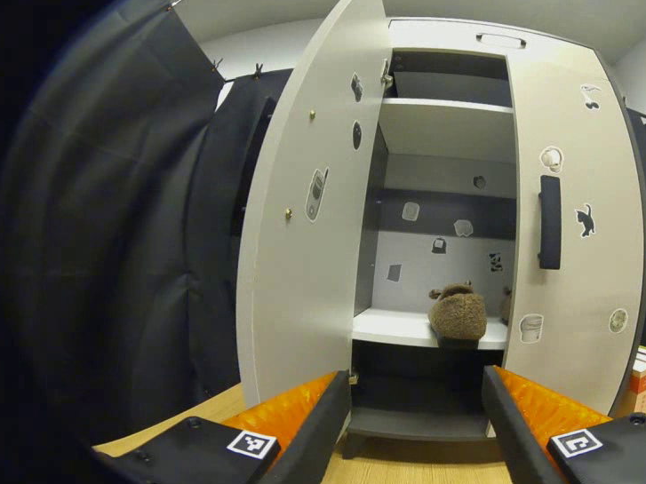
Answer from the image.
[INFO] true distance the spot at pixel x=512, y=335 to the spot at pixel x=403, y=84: 754 mm.
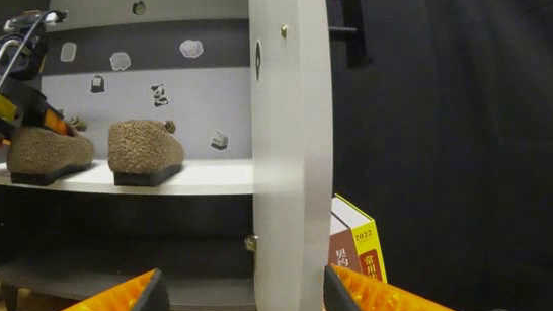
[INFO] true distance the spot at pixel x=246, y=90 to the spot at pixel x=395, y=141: 481 mm.
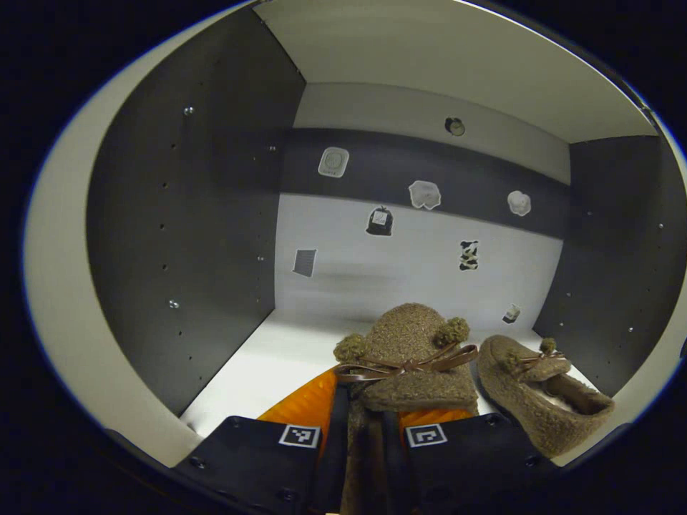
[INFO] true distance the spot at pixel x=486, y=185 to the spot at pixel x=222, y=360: 486 mm.
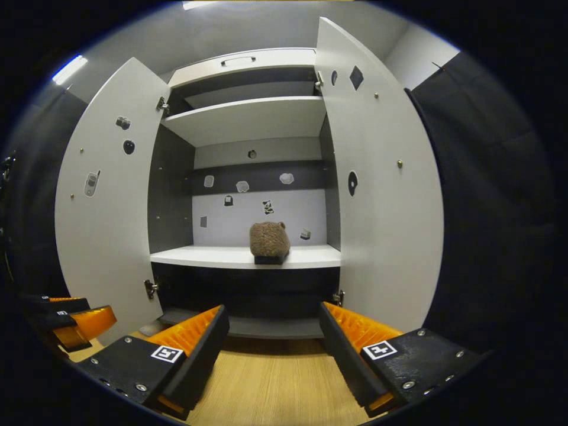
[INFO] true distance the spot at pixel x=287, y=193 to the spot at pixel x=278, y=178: 72 mm.
